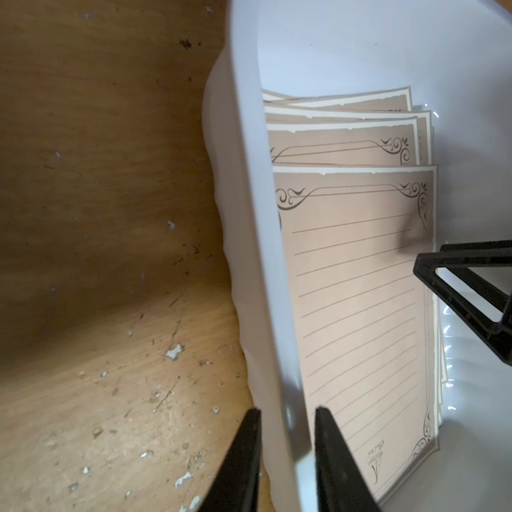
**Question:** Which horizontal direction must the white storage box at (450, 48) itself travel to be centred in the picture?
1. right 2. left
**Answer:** 2.

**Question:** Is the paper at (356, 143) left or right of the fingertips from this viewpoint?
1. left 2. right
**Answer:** 2.

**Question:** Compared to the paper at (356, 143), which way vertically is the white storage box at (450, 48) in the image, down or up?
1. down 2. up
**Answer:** 2.

